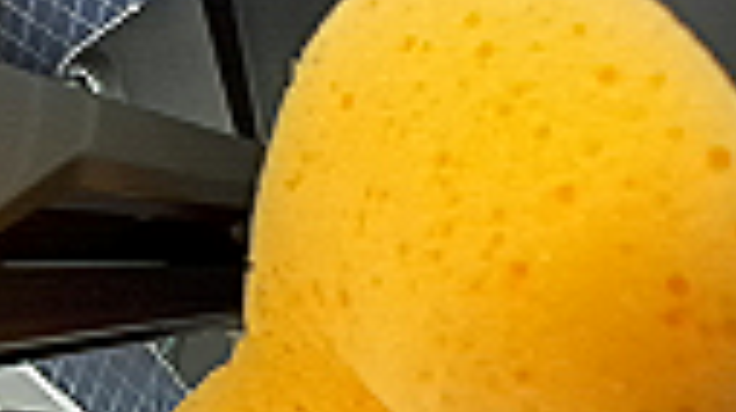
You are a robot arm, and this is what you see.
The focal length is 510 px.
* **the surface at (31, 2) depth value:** 38 inches
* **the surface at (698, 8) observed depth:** 13 inches
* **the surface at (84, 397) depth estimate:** 41 inches
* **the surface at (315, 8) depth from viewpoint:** 19 inches
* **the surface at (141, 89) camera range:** 21 inches
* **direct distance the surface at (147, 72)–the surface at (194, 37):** 3 inches
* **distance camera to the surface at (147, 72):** 21 inches
